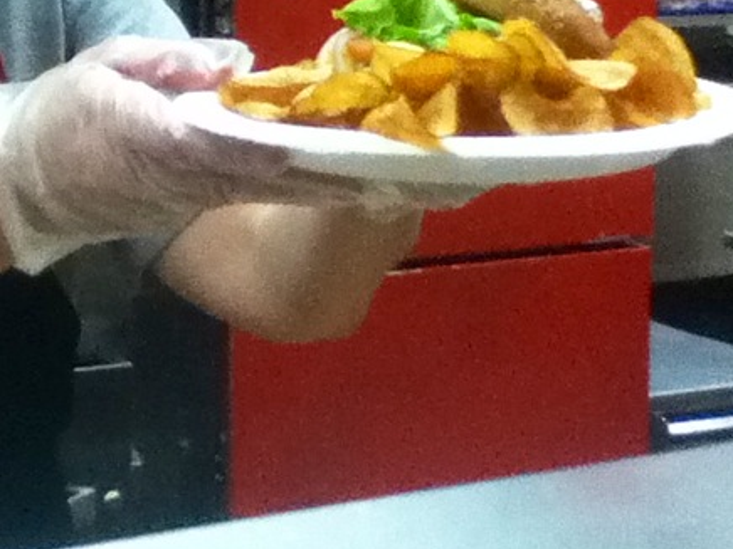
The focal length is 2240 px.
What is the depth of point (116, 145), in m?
1.017
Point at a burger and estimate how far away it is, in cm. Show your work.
Pixel: (463, 7)
Edges: (335, 14), (594, 4)
Size in the image = √((594 - 335)² + (14 - 4)²) = 259 px
True size ≈ 12.5 cm
Depth = focal length × true size / size in the image = 2240 × 12.5 / 259 = 108.1 cm
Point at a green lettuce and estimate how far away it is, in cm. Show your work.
Pixel: (411, 15)
Edges: (337, 10), (500, 26)
Size in the image = √((500 - 337)² + (26 - 10)²) = 164 px
True size ≈ 7.4 cm
Depth = focal length × true size / size in the image = 2240 × 7.4 / 164 = 101.1 cm
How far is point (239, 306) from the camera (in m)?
1.271
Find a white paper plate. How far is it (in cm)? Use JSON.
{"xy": [478, 151], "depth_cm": 92.7}
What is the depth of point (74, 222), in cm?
105.7
